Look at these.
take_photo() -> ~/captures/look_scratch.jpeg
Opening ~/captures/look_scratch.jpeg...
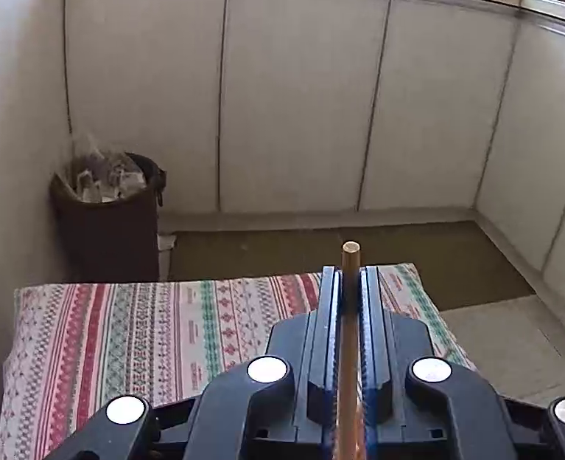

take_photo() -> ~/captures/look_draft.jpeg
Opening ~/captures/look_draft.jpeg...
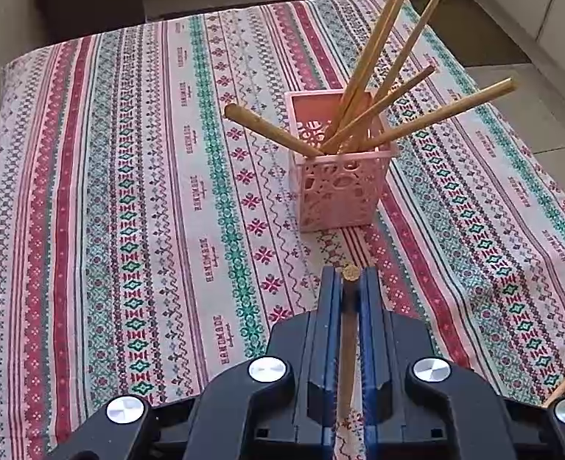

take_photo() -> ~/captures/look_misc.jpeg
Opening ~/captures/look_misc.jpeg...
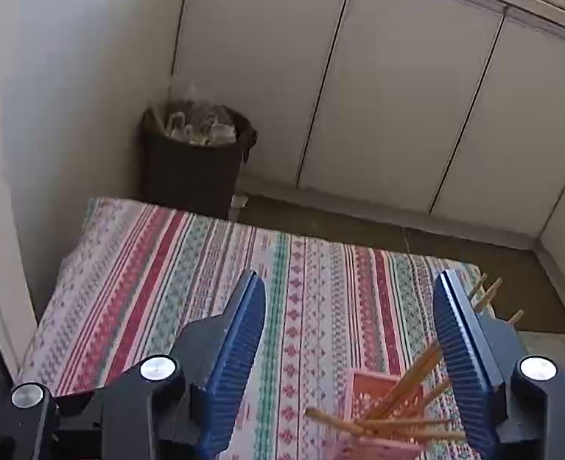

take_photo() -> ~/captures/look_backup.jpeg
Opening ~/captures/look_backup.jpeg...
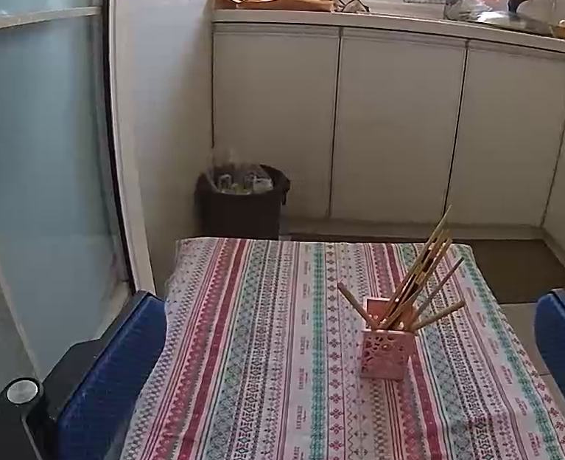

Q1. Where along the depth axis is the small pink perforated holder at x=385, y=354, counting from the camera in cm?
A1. It's about 60.9 cm away.

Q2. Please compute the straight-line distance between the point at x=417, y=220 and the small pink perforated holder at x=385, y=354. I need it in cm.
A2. ~100.9 cm

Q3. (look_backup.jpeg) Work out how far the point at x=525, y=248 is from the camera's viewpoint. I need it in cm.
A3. 150.3 cm.

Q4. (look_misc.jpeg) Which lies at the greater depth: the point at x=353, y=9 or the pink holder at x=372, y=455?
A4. I think the point at x=353, y=9.

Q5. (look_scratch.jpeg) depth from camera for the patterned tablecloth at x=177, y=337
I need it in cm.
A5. Roughly 57.1 cm from the viewpoint.

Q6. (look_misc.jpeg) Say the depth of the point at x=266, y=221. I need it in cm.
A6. Its depth is about 126.5 cm.

